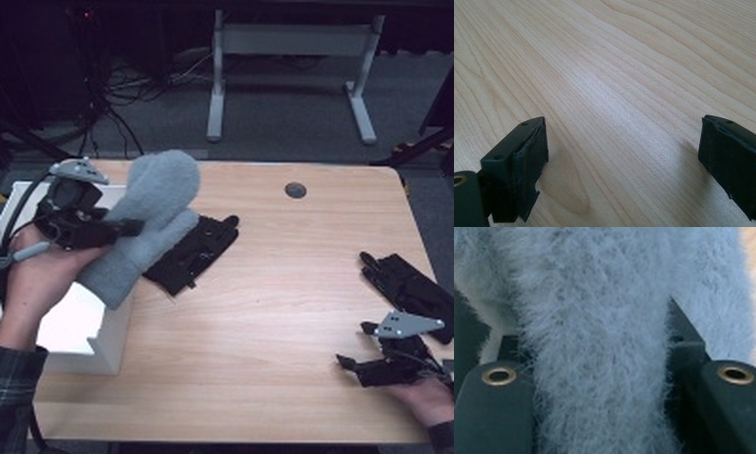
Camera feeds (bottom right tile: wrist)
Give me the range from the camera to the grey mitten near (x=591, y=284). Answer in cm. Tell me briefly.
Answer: About 8.0 centimeters.
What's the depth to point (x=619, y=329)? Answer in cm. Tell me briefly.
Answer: Estimated at 8.2 centimeters.
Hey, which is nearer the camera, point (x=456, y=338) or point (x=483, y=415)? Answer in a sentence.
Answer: The nearer one is point (x=483, y=415).
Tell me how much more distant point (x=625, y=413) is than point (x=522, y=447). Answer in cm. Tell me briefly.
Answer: Around 2.3 centimeters deeper.
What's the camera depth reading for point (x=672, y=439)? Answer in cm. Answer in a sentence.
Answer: Point (x=672, y=439) sits about 9.0 centimeters away.
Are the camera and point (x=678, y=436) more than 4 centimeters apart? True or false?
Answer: true
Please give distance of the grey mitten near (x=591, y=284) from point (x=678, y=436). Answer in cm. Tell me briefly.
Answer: 3.8 centimeters or so.
